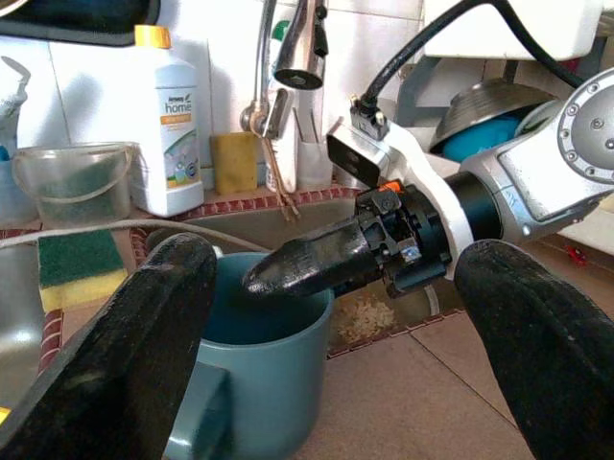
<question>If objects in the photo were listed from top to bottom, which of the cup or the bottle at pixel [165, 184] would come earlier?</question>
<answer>The bottle</answer>
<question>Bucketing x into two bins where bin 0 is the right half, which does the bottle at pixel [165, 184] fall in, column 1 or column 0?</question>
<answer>Column 1</answer>
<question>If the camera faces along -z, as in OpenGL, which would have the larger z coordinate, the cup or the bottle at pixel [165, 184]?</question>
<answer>The cup</answer>
